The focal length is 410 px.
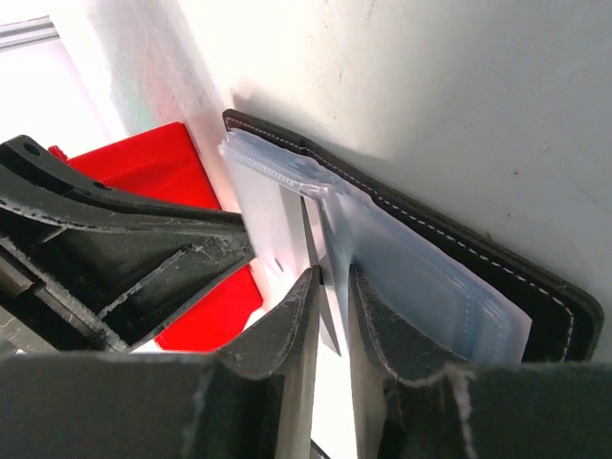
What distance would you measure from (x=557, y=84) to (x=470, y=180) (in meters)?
0.03

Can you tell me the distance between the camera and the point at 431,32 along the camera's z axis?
78mm

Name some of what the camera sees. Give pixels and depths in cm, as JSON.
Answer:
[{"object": "black cover", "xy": [502, 277], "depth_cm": 8.6}]

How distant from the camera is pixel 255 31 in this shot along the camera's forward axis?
139 millimetres

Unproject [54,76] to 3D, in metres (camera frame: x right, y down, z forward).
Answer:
(-0.474, -0.290, 0.814)

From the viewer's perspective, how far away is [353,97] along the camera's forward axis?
0.359ft

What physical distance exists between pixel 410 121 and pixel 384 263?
44mm

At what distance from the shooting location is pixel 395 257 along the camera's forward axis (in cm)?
11.6

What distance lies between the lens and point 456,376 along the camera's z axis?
0.104 ft

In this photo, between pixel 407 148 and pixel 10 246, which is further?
pixel 10 246

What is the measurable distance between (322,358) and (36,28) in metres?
0.85

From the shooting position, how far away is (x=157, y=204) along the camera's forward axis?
203 mm

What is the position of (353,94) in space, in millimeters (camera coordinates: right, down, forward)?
(13, -36, 109)

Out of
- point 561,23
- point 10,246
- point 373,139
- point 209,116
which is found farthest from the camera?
point 209,116

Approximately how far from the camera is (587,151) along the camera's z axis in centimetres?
6.2

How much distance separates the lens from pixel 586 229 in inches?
2.68

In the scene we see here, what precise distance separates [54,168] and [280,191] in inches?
4.39

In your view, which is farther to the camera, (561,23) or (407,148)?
(407,148)
